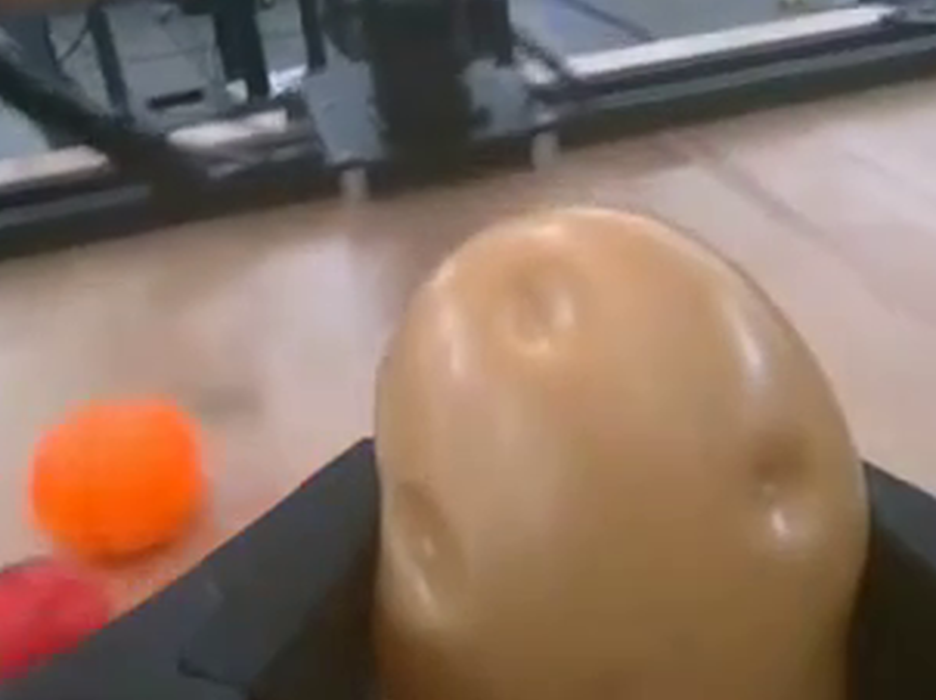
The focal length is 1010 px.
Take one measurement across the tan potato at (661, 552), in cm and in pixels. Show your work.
Physical size ~ 3.9 cm
Endpoints: (382, 552), (863, 552)
Apparent size = 863 - 382 = 481 px
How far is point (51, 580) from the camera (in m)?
0.239
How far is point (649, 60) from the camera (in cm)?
67.3
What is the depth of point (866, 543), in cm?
8.5
